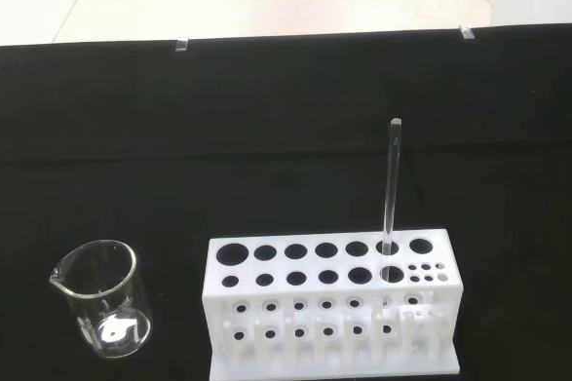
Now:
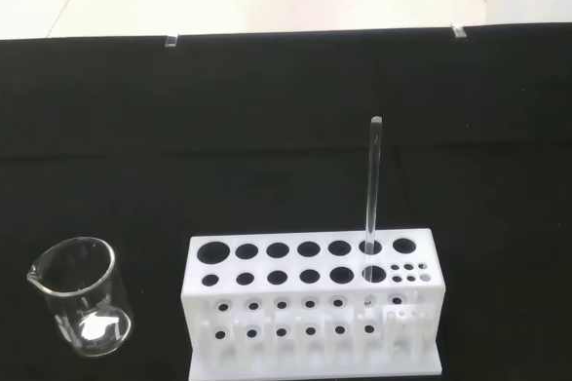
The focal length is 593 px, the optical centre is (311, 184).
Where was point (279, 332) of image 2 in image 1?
[297, 333]
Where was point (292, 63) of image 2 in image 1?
[302, 66]
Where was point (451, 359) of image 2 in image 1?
[468, 358]
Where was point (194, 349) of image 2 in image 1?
[214, 349]
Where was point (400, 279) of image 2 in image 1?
[418, 279]
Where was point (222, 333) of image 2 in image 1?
[241, 334]
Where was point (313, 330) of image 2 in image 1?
[330, 331]
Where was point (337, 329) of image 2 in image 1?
[354, 329]
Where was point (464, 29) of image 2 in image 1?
[472, 31]
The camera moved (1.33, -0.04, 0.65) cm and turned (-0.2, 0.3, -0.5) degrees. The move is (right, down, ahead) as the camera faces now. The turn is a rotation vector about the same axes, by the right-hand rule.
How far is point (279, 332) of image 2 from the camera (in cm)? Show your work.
Match in image 1: (297, 333)
Lens distortion: small
Corrected for the turn = (297, 333) rotated by (0.2, -0.3, 0.5) degrees = (293, 331)
Parallax in x = 293 - 279 = 14 px
Pixels from centre = 293 - 311 = -18 px
Depth = (focal length * move right - pixels from centre * move ahead) / parallax = (593 * 1.33 - (-18) * 0.65) / 14 = (788.69 - (-11.7)) / 14 = 800.39 / 14 = 57.2 cm
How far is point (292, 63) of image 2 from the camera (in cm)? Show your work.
Match in image 1: (302, 66)
Lens distortion: small
Corrected for the turn = (302, 66) rotated by (0.2, -0.3, 0.5) degrees = (300, 64)
Parallax in x = 300 - 292 = 8 px, too small to triangulate
Depth: about 97.9 cm
